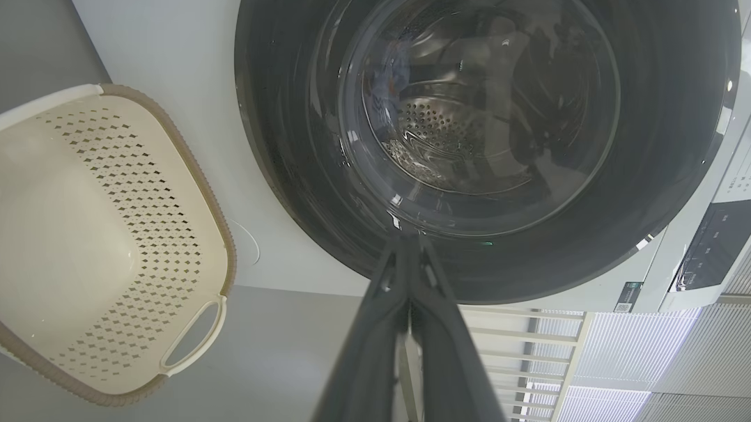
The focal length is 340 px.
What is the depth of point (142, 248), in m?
0.43
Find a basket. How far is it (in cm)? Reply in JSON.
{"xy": [103, 253], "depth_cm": 39.8}
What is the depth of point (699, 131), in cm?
27.2
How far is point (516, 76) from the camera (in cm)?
33.5
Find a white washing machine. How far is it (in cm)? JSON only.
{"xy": [407, 33], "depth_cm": 32.8}
